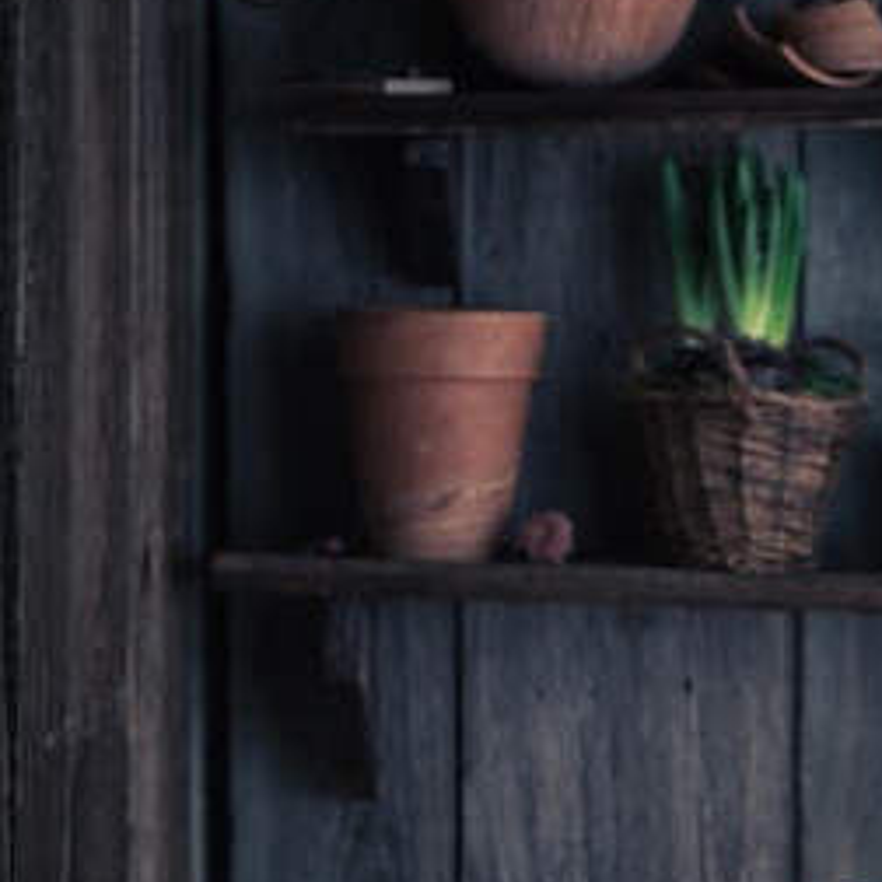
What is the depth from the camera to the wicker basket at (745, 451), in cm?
330.5
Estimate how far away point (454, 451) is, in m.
3.395
